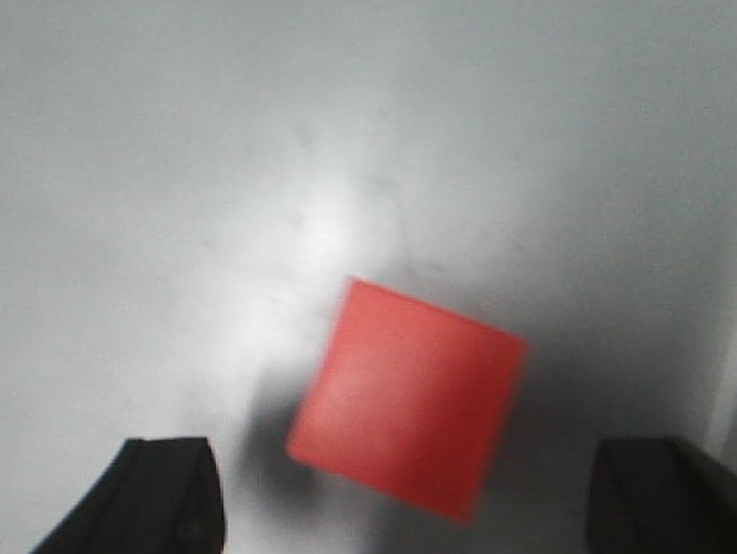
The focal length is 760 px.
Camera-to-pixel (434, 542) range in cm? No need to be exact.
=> 18
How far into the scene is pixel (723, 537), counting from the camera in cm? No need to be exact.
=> 9
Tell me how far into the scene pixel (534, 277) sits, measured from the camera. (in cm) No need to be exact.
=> 18
